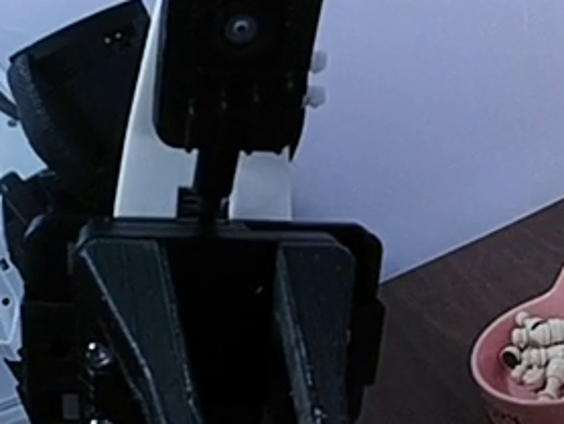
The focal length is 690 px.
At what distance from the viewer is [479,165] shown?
2.500 feet

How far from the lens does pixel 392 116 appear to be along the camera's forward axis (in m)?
0.731

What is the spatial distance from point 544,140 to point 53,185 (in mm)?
634

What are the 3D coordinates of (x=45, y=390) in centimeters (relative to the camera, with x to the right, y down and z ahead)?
(-6.7, 5.1, 18.4)

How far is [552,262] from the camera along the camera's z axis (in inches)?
24.30

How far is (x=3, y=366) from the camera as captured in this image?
71.8 cm

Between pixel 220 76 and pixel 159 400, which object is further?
pixel 220 76

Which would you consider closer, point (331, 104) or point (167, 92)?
point (167, 92)

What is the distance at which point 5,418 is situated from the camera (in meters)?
0.709

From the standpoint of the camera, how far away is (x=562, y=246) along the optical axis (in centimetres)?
63.7

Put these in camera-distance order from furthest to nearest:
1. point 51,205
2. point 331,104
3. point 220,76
point 331,104
point 51,205
point 220,76

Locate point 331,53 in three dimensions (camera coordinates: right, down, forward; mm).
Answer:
(52, -163, 700)

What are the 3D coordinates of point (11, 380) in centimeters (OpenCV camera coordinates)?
(-30.5, 19.2, 72.3)

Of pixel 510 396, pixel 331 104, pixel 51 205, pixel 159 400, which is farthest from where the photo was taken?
pixel 331 104

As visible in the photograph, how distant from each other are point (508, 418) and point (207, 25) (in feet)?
1.210

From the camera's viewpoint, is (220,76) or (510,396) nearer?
(220,76)

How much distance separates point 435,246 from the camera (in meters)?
0.781

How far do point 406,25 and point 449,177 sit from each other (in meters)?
0.177

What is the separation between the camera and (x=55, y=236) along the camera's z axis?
0.614ft

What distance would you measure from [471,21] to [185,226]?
2.024ft

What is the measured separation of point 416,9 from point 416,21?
0.043ft

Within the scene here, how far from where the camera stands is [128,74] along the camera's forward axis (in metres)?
0.237

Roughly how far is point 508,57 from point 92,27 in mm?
607
